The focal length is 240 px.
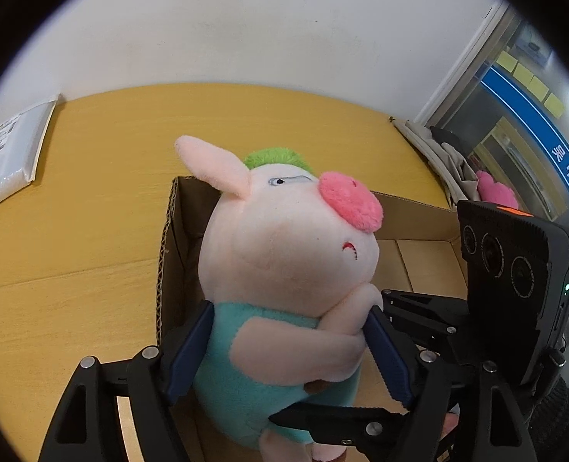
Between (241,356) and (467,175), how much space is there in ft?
2.188

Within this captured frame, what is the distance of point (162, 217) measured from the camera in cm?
23.2

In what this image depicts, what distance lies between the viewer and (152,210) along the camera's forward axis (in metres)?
0.234

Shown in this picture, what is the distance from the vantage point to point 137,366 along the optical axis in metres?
0.061

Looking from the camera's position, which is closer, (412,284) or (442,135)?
(412,284)

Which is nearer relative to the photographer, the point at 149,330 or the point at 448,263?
the point at 149,330

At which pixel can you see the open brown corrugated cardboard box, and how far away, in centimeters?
[170, 245], 15.3 centimeters

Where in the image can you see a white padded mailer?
[13,149]

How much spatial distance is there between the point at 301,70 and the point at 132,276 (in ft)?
1.852

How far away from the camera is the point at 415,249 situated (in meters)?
0.312

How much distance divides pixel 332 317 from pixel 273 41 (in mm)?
542

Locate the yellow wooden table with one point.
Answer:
(74, 214)

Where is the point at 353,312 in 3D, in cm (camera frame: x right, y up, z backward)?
(3.3, -3.8, -10.3)

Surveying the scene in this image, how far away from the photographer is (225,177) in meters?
0.116

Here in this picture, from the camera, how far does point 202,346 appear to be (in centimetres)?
9.3

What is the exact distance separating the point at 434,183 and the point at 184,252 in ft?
1.967

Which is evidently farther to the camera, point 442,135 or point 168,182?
point 442,135

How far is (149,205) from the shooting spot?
0.236 metres

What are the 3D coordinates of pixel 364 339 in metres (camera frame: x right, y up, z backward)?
(0.039, -0.053, -0.102)

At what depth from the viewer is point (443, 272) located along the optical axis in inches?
12.09
